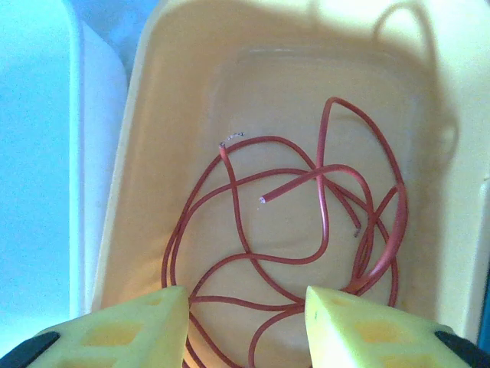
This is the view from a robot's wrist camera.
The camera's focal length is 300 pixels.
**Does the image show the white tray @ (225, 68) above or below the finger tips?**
above

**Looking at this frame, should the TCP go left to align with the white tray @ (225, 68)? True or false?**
true

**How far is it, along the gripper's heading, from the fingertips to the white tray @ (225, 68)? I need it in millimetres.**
146

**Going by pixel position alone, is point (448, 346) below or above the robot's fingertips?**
below

